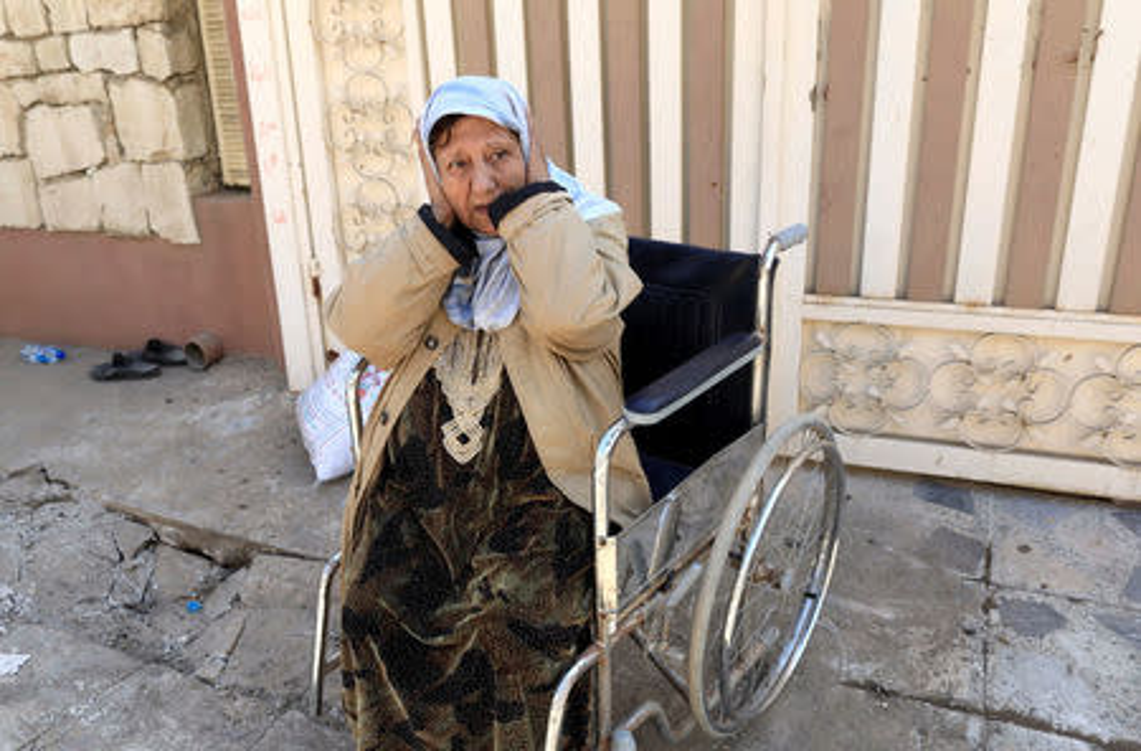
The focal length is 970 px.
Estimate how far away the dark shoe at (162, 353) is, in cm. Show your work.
Opposite edges: (134, 350), (185, 364)
Actual size across the view ≈ 24.5 cm
Size in pixels = √((185 − 134)² + (364 − 350)²) = 53 px
Depth = focal length × actual size / size in pixels = 970 × 24.5 / 53 = 448.4 cm
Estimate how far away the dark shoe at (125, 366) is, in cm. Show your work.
Opposite edges: (89, 371), (161, 367)
Actual size across the view ≈ 32.4 cm
Size in pixels = √((161 − 89)² + (371 − 367)²) = 72 px
Depth = focal length × actual size / size in pixels = 970 × 32.4 / 72 = 436.5 cm
